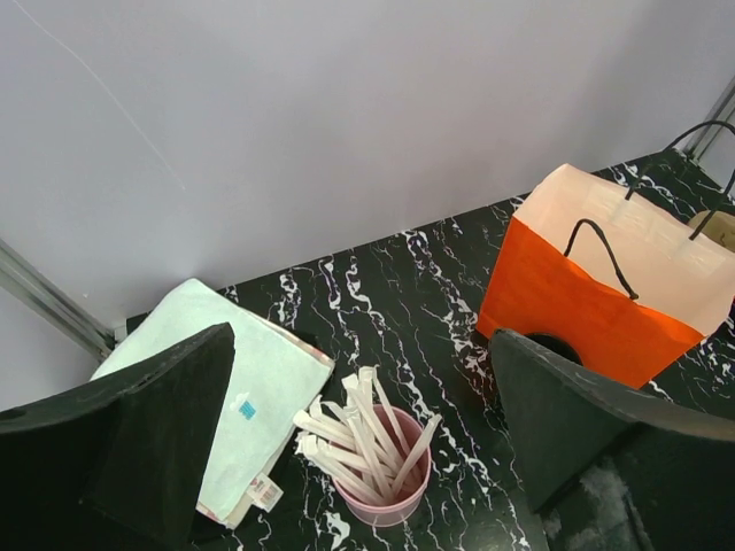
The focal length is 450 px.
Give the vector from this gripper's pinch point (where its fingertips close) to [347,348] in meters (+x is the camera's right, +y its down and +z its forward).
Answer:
(-0.032, 0.087, 0.545)

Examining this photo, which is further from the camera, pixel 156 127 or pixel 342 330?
pixel 342 330

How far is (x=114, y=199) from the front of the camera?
1.803 feet

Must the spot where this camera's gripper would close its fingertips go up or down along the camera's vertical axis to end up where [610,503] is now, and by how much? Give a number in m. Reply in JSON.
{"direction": "down", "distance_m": 0.020}

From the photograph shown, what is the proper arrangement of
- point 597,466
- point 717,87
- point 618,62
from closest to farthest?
point 597,466 → point 618,62 → point 717,87

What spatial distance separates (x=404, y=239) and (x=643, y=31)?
0.472 meters

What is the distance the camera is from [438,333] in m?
0.701

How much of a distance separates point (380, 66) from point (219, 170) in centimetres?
23.9

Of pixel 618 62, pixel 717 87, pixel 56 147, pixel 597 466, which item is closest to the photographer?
pixel 597 466

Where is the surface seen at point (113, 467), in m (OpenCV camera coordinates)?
(-0.045, 0.033, 0.078)

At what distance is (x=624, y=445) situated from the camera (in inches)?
2.94

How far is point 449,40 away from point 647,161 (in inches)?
22.93

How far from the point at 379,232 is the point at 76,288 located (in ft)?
1.572

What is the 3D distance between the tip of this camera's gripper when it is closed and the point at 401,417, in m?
0.362

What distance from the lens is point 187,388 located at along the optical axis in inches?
4.35

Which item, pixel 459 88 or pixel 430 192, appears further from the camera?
pixel 430 192

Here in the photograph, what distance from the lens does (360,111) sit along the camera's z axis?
0.579 metres

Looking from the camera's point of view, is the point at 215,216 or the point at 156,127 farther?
the point at 215,216

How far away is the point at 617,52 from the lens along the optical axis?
0.657 metres

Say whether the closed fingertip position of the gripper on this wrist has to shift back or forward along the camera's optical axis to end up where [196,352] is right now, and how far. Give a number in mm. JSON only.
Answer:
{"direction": "back", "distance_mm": 33}

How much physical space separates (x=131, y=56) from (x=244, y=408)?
437mm

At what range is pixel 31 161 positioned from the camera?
0.477 meters

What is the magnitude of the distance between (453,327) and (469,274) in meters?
0.107

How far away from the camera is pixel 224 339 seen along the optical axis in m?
0.140

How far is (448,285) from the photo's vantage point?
75.0 cm

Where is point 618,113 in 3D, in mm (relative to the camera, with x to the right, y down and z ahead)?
(432, -289, 769)

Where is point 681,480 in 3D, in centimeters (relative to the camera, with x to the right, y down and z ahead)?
(4.3, 2.8, 6.1)
